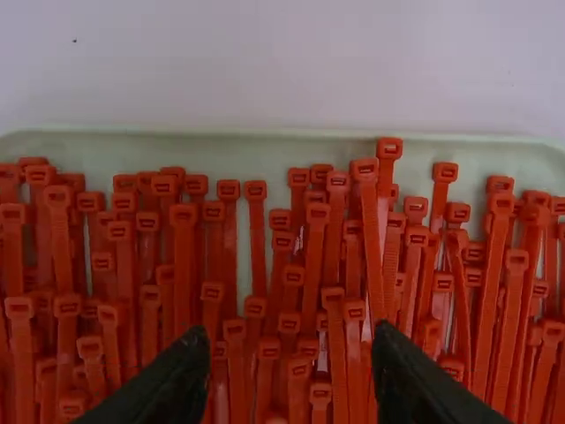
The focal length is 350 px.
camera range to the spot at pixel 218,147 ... 144 mm
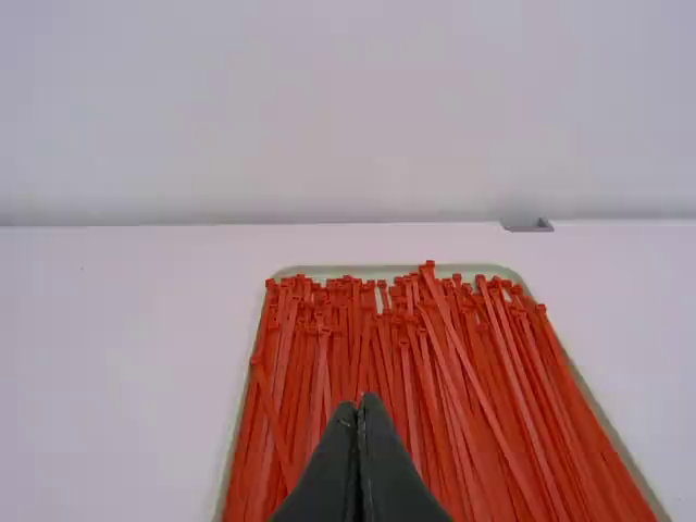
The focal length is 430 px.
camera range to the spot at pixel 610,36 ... 486 mm
